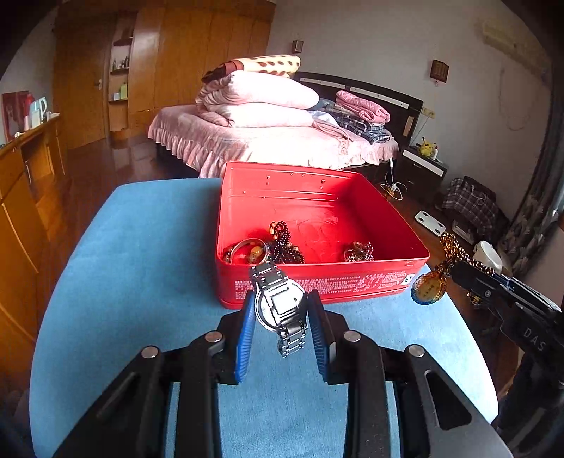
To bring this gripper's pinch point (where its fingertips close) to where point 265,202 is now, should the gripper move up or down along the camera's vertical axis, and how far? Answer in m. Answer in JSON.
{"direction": "up", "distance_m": 0.100}

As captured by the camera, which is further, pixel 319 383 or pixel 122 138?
pixel 122 138

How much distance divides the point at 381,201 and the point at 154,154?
8.237ft

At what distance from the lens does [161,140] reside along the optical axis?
5.008ft

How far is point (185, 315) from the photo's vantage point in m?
0.194

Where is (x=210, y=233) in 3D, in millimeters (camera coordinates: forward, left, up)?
(291, 100, 9)

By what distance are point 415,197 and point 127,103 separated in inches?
150.91

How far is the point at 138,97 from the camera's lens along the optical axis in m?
1.995

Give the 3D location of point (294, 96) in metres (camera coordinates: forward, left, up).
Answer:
(1.068, -0.076, 0.844)

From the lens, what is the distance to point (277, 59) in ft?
2.985

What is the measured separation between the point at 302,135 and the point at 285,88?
30.7 cm

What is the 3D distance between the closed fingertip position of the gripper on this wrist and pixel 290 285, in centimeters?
1.8

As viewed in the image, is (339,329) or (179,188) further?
(179,188)

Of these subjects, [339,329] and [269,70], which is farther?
[269,70]

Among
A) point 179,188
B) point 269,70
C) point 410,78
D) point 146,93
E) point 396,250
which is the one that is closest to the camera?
point 396,250

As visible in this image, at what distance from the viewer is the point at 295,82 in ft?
3.458

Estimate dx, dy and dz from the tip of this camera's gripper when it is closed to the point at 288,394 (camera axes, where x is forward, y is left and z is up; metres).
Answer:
(0.021, -0.006, -0.097)

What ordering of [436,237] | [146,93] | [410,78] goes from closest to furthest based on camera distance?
[436,237]
[410,78]
[146,93]

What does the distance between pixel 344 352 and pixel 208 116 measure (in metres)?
1.314

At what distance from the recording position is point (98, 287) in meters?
0.185

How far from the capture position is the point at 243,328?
0.282 ft

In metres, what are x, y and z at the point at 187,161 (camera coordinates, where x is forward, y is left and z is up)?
(1.138, 0.558, 0.468)

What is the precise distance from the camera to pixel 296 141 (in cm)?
102.0

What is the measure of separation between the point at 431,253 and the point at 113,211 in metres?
1.639

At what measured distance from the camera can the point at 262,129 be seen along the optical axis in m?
1.027

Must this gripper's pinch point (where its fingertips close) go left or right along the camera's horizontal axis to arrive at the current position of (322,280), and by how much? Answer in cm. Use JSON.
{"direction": "right", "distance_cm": 3.9}

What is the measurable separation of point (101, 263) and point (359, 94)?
2833 millimetres
